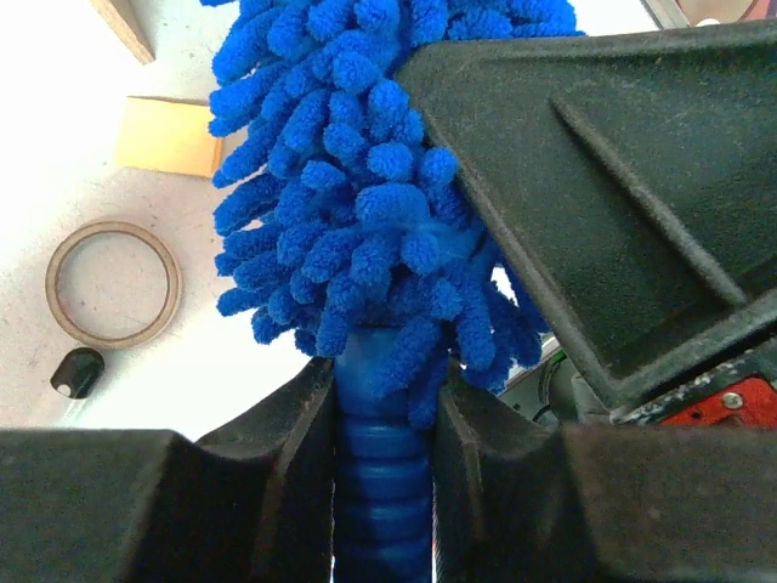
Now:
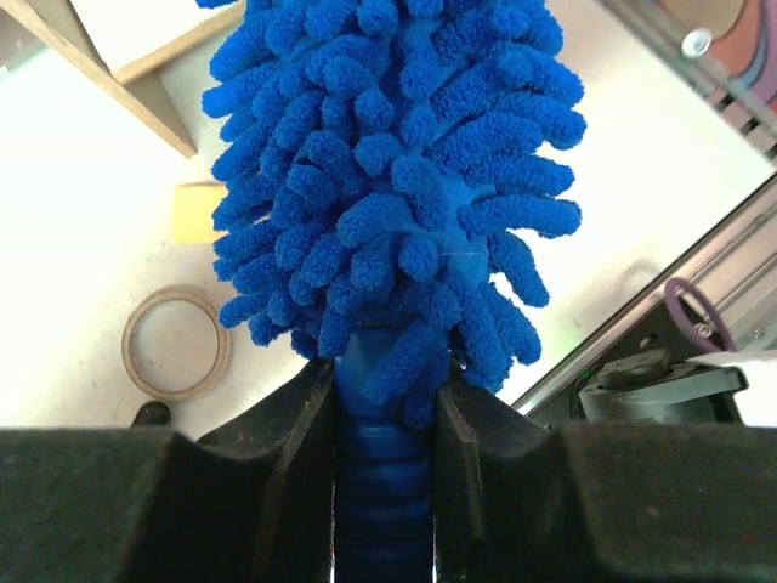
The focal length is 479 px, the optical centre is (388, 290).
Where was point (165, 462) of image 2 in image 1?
on the gripper
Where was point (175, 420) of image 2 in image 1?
[108, 371]
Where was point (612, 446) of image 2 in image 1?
on the gripper
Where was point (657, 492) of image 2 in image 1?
on the gripper
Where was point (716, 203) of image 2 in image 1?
hidden
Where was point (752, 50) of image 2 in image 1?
hidden
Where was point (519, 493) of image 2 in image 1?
on the gripper
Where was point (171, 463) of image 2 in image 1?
on the gripper
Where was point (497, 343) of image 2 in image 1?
moved
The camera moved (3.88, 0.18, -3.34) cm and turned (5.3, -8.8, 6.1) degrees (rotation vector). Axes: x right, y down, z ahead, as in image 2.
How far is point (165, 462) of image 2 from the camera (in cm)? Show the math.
Match in image 1: it moves with the camera, so can't triangulate
Estimated depth ≈ 3.6 cm
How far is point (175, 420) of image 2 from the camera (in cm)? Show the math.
Match in image 1: (108, 371)
Lens distortion: small
Corrected for the turn = (108, 371) rotated by (-5.3, 8.8, -6.1) degrees = (206, 434)
Disparity in x = 206 - 175 = 31 px
Pixels from centre = 206 - 388 = -182 px
Depth = (focal length · move right - pixels from centre · move ahead) / disparity = (479 · 3.88 - (-182) · (-3.34)) / 31 = (1858.52 - 607.88) / 31 = 1250.64 / 31 = 40.3 cm
